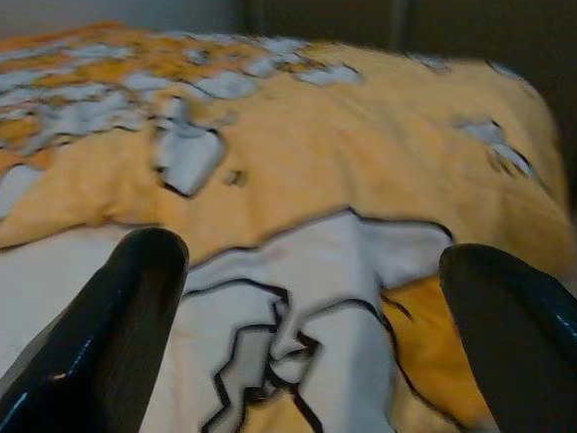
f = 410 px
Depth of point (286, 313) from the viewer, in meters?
Approx. 0.280 meters
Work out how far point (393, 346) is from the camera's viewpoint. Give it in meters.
Approx. 0.305 meters
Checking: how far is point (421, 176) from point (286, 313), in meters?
Approx. 0.182 meters
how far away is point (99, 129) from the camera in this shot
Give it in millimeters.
Approx. 547 millimeters
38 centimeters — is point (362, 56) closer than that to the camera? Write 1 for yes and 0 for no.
0
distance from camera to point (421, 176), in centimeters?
Approx. 36.8 centimeters
